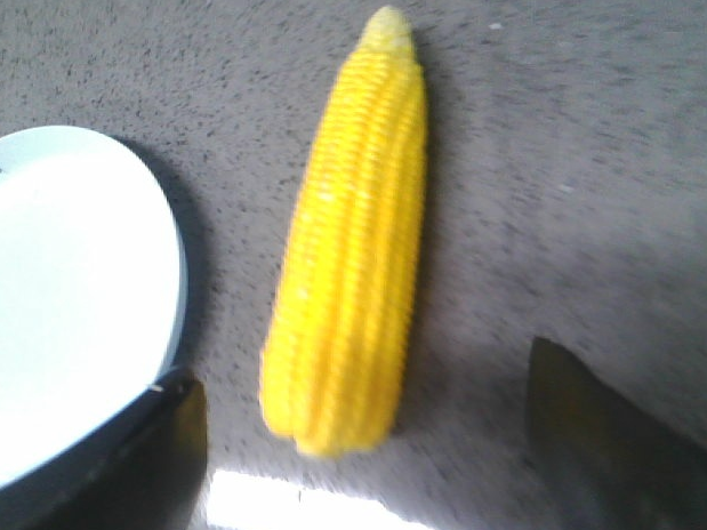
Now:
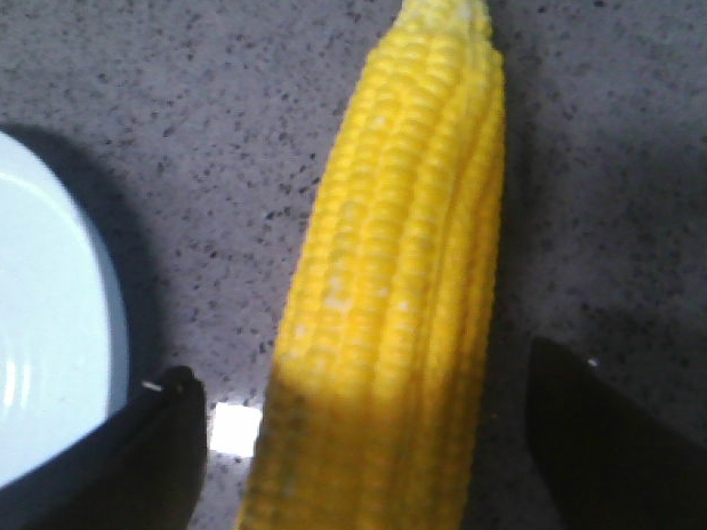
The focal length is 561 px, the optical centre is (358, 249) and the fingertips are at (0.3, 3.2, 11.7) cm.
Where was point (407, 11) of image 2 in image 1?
[361, 43]
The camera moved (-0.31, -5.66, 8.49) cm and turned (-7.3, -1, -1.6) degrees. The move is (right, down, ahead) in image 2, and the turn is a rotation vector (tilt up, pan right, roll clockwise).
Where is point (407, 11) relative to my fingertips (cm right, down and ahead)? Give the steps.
In image 1: (361, 43)
Lens distortion: small
Corrected for the turn = (361, 43) rotated by (7.3, 1, 1.6) degrees = (378, -42)
Disparity in y = -42 - 11 = -53 px
Pixels from centre = -42 - 249 = -291 px
Depth = (focal length · move down - pixels from centre · move ahead) / disparity = (561 · (-5.66) - (-291) · 8.49) / (-53) = (-3175.26 - (-2470.59)) / (-53) = -704.67 / (-53) = 13.3 cm
Right of the camera = (x - centre x) · depth / focal length = (407 - 358) · 13.3 / 561 = 1.2 cm
Down from the camera = (y - centre y) · depth / focal length = (11 - 249) · 13.3 / 561 = -5.6 cm
Offset = (right, down, depth) - fingertips = (1.2, -5.6, 13.3) - (0.3, 3.2, 11.7) = (0.9, -8.8, 1.6) cm
Between the fingers? no
